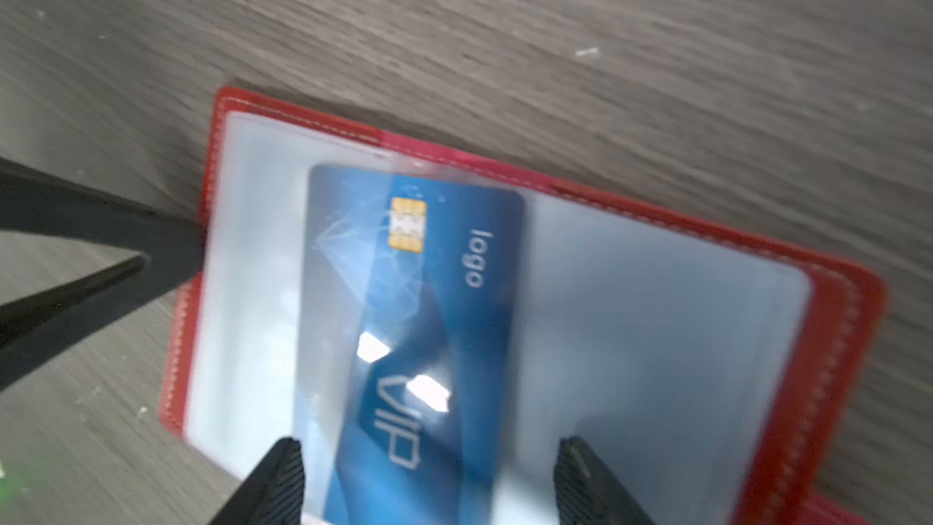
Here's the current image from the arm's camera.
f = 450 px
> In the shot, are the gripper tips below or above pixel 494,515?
above
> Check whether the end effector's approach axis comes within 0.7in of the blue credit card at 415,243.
no
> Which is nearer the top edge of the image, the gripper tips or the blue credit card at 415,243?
the blue credit card at 415,243
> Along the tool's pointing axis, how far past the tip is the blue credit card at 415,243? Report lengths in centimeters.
about 2.4cm
